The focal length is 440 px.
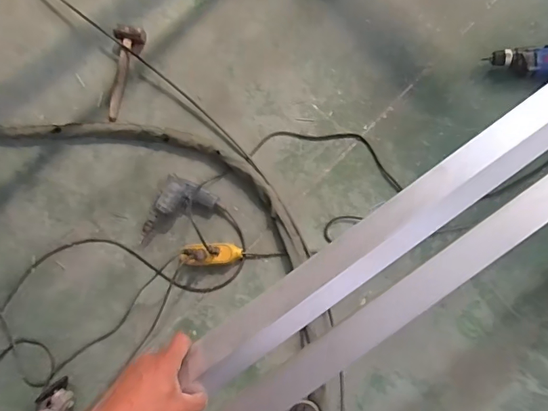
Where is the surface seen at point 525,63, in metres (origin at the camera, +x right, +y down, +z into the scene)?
(0.618, -0.348, 1.038)

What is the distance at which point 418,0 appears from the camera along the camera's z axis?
1.12 m

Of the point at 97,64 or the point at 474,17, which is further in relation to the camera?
the point at 97,64

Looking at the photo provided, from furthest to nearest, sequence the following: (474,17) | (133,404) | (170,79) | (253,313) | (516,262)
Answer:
(170,79)
(474,17)
(516,262)
(253,313)
(133,404)

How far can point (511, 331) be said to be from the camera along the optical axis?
1.01m

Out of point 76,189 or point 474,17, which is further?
point 76,189

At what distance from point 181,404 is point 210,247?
1.982 ft

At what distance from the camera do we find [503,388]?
1.01 m

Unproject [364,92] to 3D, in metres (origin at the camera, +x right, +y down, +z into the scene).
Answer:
(0.241, -0.299, 1.143)

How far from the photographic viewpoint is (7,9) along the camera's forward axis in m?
1.40

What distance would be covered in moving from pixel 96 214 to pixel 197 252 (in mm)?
335

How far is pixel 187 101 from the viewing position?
1235 millimetres

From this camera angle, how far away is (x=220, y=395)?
1.901 ft

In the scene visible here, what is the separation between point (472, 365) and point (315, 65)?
34.10 inches

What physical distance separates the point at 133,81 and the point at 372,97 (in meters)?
0.67

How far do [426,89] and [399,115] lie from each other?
0.10 m

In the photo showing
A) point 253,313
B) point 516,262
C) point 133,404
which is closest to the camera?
point 133,404

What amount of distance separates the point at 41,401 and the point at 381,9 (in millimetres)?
1324

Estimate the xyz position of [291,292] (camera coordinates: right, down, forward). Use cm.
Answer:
(2.3, 11.0, 55.3)

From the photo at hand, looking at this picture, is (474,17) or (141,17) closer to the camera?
(474,17)

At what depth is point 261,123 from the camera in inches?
47.35

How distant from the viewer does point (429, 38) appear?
111.1 cm

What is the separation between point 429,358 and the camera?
1031 mm
